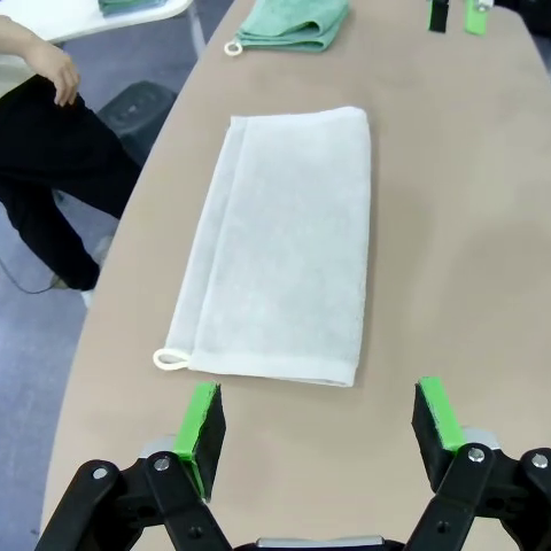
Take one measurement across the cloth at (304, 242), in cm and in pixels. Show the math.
Physical span ≈ 18.8 cm
Edge pixels: (196, 232), (368, 248)
Apparent span = √((368 - 196)² + (248 - 232)²) = 173 px
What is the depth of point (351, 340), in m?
0.382
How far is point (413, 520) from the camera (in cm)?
31.3
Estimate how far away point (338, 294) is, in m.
0.406
